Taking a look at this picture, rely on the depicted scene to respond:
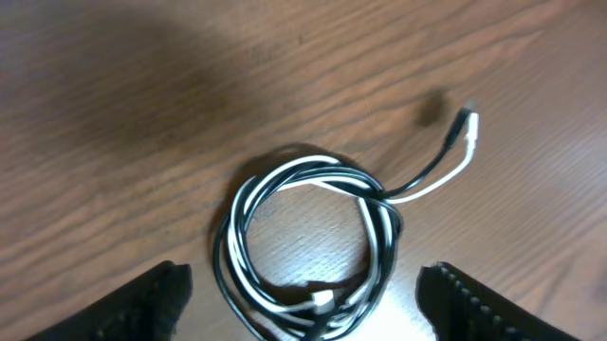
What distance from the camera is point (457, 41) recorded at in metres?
0.245

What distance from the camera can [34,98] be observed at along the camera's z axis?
182 mm

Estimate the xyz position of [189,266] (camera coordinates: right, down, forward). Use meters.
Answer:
(-0.075, 0.062, 0.198)

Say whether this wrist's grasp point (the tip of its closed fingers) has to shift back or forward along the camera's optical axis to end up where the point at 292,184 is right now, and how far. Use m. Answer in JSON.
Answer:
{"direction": "forward", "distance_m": 0.112}

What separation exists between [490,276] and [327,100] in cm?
19.2

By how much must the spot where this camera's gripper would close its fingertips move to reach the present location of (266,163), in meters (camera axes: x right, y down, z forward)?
(-0.026, -0.039, 0.115)

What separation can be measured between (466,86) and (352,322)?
199mm

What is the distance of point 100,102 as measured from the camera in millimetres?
189

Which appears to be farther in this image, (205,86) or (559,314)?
(559,314)

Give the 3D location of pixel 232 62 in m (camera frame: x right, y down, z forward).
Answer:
(-0.049, -0.073, 0.207)

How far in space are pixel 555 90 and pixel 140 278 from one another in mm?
333

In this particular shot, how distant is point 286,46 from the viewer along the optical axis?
215 mm

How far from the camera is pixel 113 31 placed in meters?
0.192

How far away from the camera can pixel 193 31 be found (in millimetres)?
202

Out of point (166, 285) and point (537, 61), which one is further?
point (537, 61)

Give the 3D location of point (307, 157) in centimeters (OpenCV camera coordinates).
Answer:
(0.1, -0.9, 20.1)

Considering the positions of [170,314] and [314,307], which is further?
[314,307]

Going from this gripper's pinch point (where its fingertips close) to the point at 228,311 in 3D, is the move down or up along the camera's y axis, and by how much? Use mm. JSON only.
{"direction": "down", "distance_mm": 59}

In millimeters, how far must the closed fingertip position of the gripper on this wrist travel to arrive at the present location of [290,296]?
128

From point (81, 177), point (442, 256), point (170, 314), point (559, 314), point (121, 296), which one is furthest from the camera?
point (559, 314)

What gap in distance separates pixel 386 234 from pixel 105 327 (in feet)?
0.595

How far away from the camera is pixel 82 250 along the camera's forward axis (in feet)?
0.609

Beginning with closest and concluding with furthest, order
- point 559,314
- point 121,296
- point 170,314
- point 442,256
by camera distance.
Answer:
point 121,296 → point 170,314 → point 442,256 → point 559,314

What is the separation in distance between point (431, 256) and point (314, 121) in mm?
136

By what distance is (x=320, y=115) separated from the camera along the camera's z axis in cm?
21.9

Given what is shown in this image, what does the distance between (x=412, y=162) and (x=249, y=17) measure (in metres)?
0.156

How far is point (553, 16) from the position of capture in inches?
10.45
